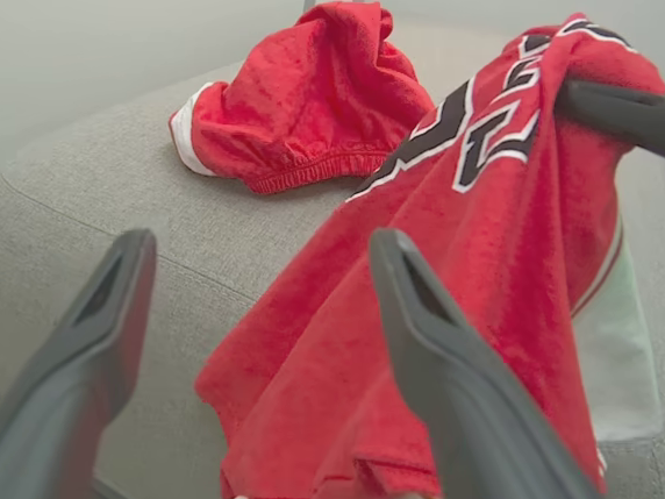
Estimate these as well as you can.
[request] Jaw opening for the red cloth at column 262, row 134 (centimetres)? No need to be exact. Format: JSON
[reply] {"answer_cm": 11}
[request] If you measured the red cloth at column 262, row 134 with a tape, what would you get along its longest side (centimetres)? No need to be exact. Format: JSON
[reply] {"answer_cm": 17}
